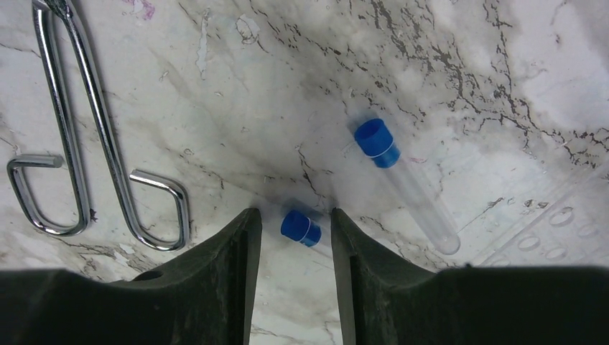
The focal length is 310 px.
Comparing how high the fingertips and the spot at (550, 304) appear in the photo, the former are higher.
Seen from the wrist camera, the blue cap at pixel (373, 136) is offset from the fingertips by 30 mm right.
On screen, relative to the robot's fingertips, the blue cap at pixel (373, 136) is higher.
